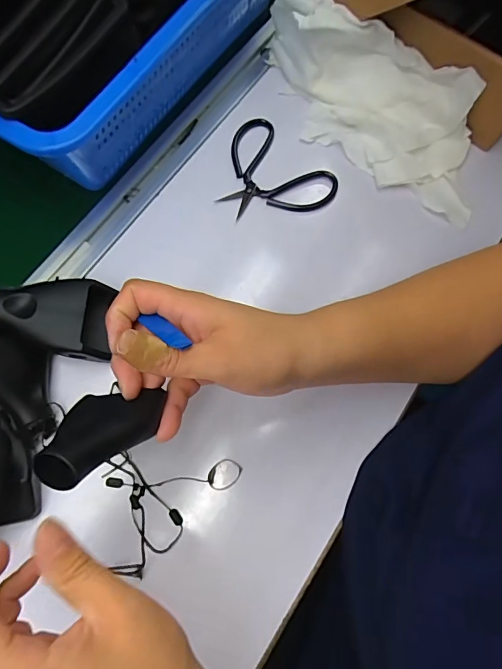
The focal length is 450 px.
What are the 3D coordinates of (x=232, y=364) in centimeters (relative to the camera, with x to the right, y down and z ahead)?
(-1.0, 1.7, 25.5)

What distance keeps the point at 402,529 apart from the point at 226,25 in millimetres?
475

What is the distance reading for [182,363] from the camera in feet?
0.823

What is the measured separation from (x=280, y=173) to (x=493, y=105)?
0.668ft

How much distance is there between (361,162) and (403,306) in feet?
0.675

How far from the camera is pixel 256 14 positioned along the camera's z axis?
492mm

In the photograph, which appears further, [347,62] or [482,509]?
[347,62]

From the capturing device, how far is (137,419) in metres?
0.279

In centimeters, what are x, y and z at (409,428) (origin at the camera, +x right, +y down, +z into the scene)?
(12.4, 7.3, 34.9)

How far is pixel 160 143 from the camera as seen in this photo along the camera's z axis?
1.486 feet

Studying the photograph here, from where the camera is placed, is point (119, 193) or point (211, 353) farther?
point (119, 193)

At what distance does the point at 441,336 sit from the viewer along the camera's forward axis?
0.310m

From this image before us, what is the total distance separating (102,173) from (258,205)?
0.149 m

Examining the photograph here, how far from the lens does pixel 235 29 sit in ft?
1.523

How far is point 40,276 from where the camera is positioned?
40.5 centimetres

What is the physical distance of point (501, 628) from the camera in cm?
18.2

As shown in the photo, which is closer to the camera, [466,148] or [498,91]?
[498,91]

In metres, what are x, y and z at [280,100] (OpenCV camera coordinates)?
(0.030, -0.246, 0.469)

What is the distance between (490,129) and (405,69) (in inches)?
3.98

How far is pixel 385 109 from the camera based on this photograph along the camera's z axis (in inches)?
17.36

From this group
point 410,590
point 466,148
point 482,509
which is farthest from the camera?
point 466,148

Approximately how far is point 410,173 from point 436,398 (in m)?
0.224

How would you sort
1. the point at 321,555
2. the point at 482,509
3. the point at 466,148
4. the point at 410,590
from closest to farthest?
the point at 482,509, the point at 410,590, the point at 321,555, the point at 466,148
